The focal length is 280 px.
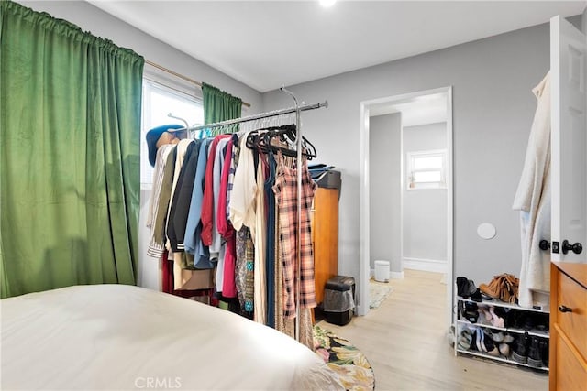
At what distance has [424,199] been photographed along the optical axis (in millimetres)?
5145

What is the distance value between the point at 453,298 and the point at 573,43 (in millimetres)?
2018

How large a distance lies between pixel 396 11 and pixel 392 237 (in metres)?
3.40

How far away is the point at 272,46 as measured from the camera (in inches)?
100

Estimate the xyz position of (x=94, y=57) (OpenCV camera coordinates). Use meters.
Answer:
(-1.37, -0.95, 1.93)

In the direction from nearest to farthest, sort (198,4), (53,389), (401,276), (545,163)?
(53,389), (545,163), (198,4), (401,276)

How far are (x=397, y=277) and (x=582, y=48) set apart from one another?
3.65 m

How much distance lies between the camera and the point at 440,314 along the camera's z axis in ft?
9.74

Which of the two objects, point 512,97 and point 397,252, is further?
point 397,252

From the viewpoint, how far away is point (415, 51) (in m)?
2.64

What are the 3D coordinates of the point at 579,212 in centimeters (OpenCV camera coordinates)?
(146, 9, 144)

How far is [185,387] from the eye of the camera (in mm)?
730

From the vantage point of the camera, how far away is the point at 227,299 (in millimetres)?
1754

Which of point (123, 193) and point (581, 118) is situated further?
point (123, 193)

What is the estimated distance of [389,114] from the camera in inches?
182

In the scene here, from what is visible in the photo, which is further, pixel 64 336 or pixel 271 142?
pixel 271 142

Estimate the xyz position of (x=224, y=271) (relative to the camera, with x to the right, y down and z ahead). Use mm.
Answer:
(-402, 442, 1634)

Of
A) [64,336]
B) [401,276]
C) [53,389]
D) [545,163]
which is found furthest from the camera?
[401,276]

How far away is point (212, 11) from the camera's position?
2.06 metres

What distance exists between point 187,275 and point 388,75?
2.62 meters

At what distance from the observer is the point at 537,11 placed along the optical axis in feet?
6.79

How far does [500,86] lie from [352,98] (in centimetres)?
130

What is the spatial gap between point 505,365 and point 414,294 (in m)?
1.66
